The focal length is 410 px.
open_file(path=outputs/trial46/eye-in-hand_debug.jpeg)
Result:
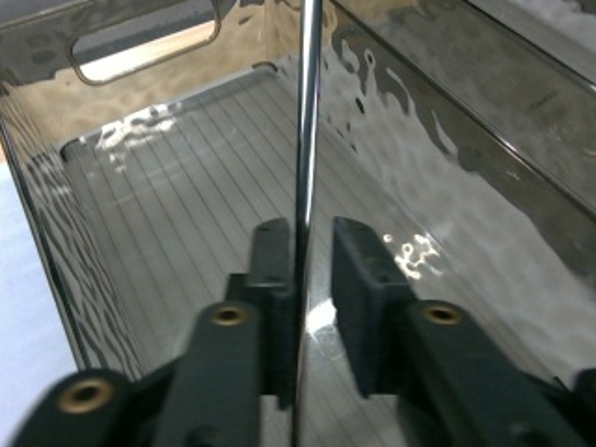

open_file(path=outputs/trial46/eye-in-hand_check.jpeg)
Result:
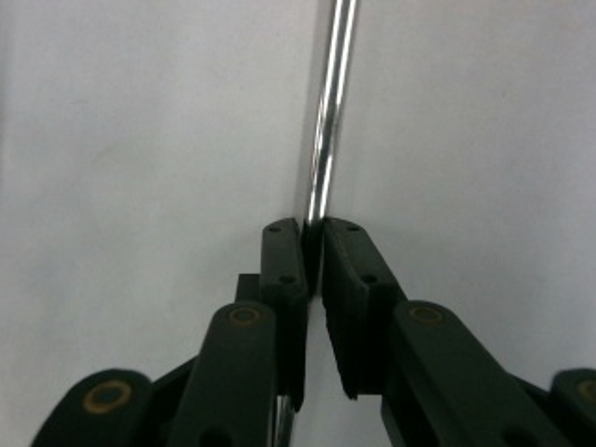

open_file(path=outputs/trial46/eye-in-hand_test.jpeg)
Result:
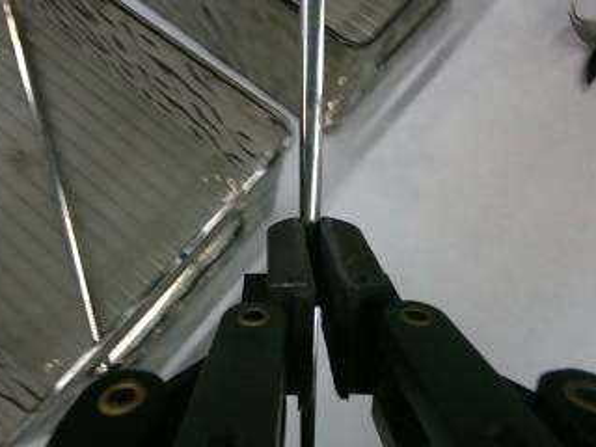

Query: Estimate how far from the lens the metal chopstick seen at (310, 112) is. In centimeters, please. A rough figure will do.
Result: 8 cm
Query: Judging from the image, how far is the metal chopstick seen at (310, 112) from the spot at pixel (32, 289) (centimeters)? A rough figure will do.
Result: 19 cm
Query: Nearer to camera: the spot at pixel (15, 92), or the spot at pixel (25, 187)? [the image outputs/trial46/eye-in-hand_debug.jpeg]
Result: the spot at pixel (25, 187)
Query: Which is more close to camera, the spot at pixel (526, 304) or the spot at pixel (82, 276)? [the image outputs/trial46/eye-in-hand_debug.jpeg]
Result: the spot at pixel (82, 276)
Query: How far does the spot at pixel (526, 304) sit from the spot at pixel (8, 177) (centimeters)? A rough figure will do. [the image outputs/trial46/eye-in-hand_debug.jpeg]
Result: 28 cm
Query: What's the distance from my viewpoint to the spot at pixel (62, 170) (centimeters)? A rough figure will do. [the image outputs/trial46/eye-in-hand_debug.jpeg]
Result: 22 cm
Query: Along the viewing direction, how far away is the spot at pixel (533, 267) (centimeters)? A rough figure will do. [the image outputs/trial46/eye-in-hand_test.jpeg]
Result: 23 cm
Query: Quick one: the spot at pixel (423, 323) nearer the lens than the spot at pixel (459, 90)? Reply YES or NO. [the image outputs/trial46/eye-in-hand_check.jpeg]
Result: YES
